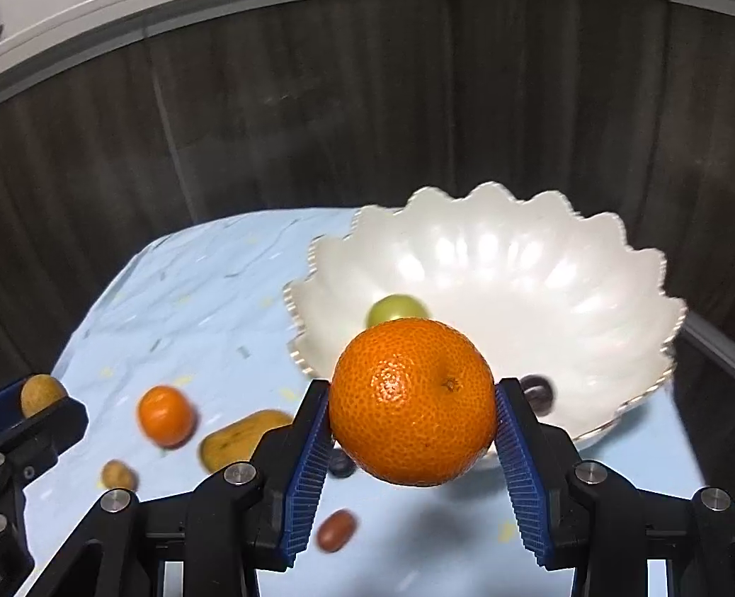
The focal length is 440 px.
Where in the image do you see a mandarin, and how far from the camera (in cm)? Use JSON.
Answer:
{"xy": [413, 400], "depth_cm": 9.9}

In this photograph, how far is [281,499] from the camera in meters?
0.076

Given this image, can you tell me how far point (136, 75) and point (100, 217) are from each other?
0.671 ft

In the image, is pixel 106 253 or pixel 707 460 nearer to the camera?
pixel 707 460

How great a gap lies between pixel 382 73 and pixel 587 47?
31.5 centimetres

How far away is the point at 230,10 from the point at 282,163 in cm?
23.9

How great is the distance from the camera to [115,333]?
0.394 m

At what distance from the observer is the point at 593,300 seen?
1.066 feet

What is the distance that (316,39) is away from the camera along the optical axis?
20.57 inches

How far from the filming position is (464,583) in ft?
0.653

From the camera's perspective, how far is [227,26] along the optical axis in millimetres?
466

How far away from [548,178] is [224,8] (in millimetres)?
484

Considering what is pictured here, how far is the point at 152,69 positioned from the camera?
45.7 centimetres

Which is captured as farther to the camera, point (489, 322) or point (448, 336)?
point (489, 322)

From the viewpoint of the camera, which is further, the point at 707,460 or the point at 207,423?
the point at 707,460

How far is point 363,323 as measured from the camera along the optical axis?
1.165 ft

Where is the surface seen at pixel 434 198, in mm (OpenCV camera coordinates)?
(63, -94, 402)

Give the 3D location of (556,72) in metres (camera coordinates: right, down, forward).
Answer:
(0.218, -0.266, 0.429)
